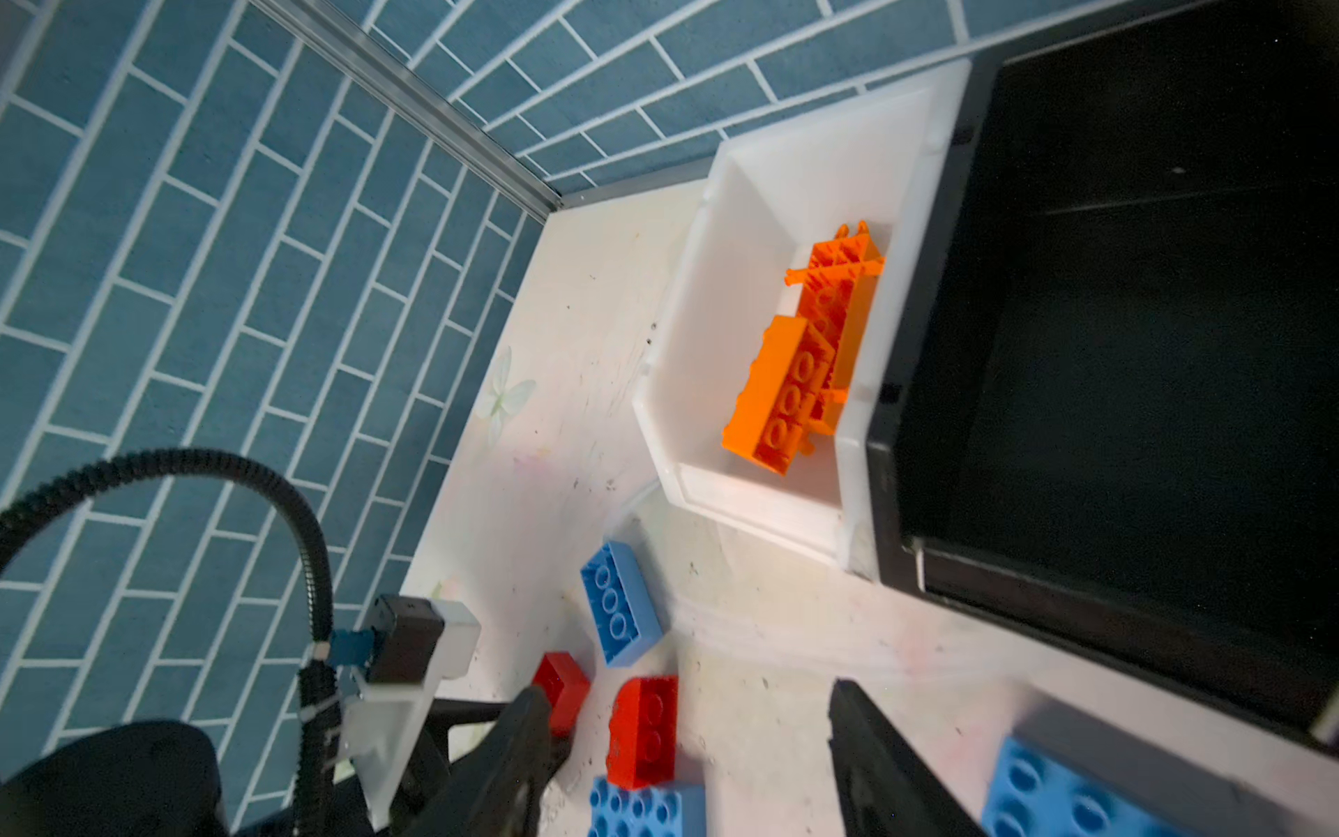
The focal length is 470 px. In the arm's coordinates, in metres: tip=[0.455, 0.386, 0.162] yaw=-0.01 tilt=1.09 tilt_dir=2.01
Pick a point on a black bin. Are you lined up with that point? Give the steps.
Black bin: pixel (1159, 291)
Spot straight below the gripper: (902, 696)
Error right in the image ≈ 0.121 m
Error up in the image ≈ 0.128 m
Image right, in the arm's axes = (cos(yaw), sin(yaw)) = (cos(-0.01), sin(-0.01)) = (1.000, -0.010)
Image up, in the arm's axes = (-sin(yaw), cos(yaw)) = (0.010, 1.000)
Move = error right × image right + error up × image up = 0.121 × (1.000, -0.010) + 0.128 × (0.010, 1.000) = (0.122, 0.127) m
Target = tip + move = (0.455, 0.386) + (0.122, 0.127) = (0.577, 0.513) m
Length of the move = √(0.122² + 0.127²) = 0.176 m
Lined up (within 0.02 m)? 0.176 ≥ 0.02, so no
